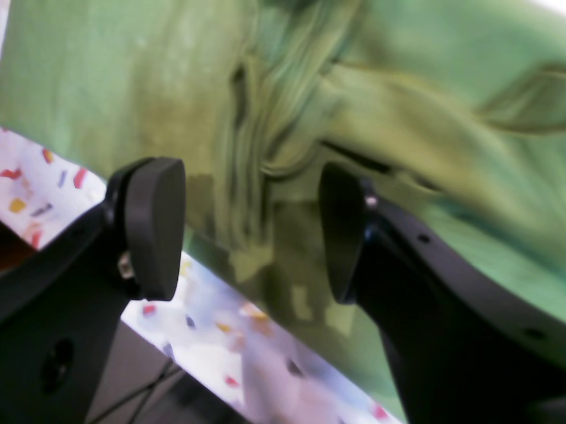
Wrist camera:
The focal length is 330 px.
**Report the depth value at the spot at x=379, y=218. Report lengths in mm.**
86 mm.

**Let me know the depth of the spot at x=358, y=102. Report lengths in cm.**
12.7 cm.

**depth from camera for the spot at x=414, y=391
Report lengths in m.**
0.077 m.

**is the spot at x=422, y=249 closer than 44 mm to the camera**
Nope.

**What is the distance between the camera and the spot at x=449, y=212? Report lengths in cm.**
12.2 cm.

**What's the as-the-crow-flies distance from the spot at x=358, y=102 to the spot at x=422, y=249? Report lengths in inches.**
2.8 in.

